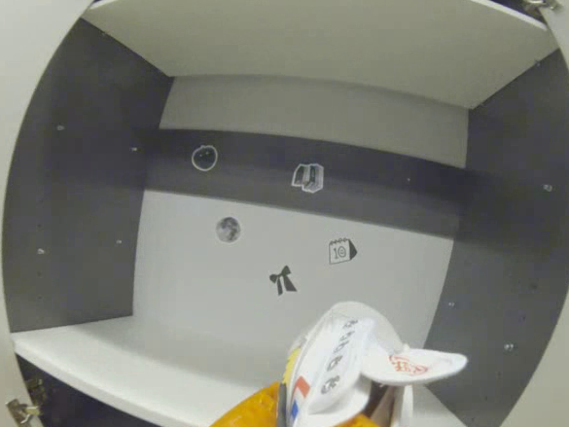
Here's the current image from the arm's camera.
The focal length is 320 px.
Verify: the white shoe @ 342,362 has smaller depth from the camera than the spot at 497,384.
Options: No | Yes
Yes
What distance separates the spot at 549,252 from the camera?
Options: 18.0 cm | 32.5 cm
18.0 cm
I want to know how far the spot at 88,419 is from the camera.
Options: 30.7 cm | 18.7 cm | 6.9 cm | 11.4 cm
30.7 cm
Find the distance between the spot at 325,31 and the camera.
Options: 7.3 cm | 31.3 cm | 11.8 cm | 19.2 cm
31.3 cm
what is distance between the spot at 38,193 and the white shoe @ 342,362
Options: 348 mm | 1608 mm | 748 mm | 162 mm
348 mm
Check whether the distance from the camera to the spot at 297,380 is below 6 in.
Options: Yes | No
Yes
